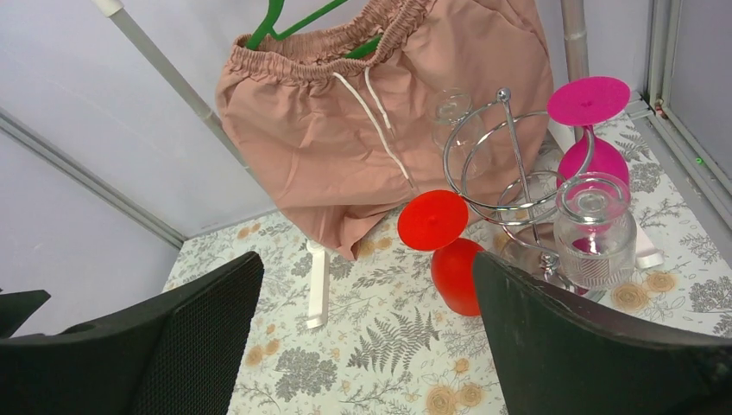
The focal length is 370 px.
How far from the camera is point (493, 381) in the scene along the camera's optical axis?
0.485 m

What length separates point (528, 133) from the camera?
534 millimetres

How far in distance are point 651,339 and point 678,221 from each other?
0.576 metres

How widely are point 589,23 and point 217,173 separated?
31.39 inches

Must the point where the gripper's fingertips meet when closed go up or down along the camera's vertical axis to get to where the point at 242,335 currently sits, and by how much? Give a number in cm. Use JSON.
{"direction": "down", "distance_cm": 2.3}

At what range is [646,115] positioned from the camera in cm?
64.7

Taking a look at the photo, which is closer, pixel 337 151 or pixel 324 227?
pixel 337 151

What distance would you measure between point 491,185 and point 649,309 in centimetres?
26.6

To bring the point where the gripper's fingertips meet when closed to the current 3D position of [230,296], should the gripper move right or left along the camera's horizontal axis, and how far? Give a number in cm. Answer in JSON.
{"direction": "left", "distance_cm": 4.2}

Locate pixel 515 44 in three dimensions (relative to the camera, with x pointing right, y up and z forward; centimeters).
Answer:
(17.2, 19.7, 43.7)

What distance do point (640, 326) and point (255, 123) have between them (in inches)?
20.22

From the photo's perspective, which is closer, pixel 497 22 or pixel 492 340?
pixel 492 340

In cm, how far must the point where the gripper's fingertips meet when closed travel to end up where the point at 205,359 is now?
7.0

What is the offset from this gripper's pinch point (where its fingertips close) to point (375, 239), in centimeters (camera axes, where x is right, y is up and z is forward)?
(1.1, -3.7, 58.4)

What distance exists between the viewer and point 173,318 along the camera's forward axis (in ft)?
0.271

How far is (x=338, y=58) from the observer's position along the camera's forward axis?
1.579 feet

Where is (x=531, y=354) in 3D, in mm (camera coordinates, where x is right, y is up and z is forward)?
(42, -37, 95)

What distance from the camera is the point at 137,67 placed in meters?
0.681

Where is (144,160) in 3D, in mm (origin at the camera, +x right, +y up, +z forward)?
(-524, 120, 862)

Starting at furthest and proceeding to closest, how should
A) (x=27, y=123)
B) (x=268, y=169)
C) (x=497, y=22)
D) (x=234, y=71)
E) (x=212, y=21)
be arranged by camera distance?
1. (x=27, y=123)
2. (x=212, y=21)
3. (x=268, y=169)
4. (x=234, y=71)
5. (x=497, y=22)

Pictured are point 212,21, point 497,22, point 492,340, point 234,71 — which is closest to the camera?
point 492,340

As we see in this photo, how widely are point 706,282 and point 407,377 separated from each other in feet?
1.296

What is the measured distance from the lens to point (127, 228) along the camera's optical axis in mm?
973

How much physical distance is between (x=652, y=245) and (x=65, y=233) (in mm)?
1115

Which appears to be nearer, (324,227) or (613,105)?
(613,105)

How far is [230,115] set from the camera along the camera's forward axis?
0.511 m

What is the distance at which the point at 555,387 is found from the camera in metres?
0.084
